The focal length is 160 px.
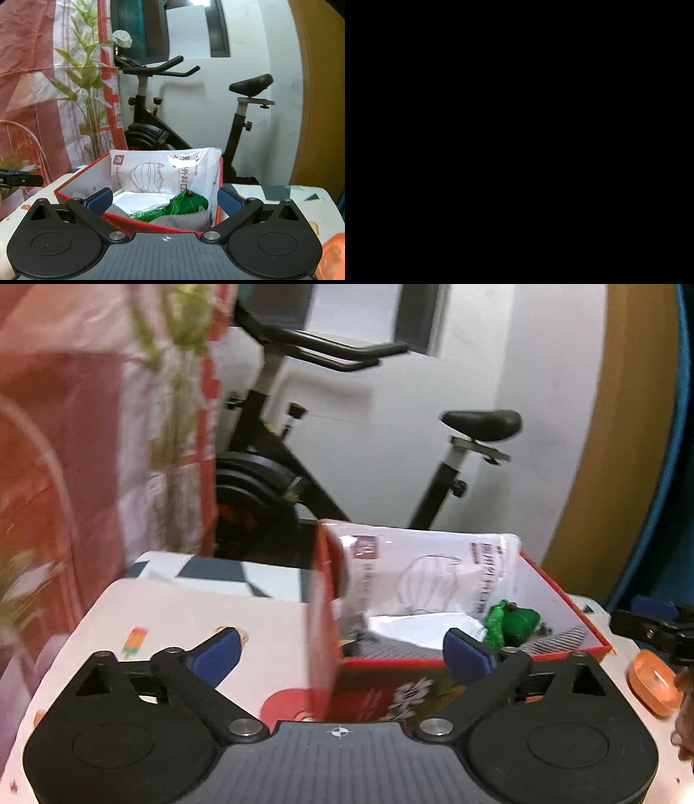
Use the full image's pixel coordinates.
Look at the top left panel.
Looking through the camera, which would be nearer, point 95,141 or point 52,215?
point 52,215

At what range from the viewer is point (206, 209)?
10.77 inches

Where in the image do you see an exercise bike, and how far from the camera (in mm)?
(150, 129), 971 mm

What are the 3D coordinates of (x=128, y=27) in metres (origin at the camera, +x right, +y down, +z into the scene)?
(-0.358, -1.227, 1.224)

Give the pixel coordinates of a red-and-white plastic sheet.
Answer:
(28, 64)

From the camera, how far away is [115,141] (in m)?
0.872

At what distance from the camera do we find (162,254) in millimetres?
47

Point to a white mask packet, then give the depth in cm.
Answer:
[163,170], 36.4 cm

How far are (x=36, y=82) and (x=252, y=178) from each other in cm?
140.0

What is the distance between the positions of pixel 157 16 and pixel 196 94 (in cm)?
87.2

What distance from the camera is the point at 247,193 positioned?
41.3 centimetres

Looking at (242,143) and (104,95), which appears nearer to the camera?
(104,95)

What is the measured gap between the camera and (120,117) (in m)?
0.898

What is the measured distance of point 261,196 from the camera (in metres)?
0.384

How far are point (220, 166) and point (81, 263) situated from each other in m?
0.325

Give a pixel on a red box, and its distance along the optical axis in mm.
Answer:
[82,175], 343 mm

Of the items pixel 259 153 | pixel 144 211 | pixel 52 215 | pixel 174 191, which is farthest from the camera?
pixel 259 153

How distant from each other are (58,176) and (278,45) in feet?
4.115

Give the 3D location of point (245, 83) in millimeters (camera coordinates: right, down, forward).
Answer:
(390, -326, 660)

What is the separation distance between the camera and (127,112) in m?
1.202

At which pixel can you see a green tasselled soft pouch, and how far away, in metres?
(190, 204), 0.286 metres

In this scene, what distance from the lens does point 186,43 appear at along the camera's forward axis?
1069mm

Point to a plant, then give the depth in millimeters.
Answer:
(86, 86), 642 millimeters
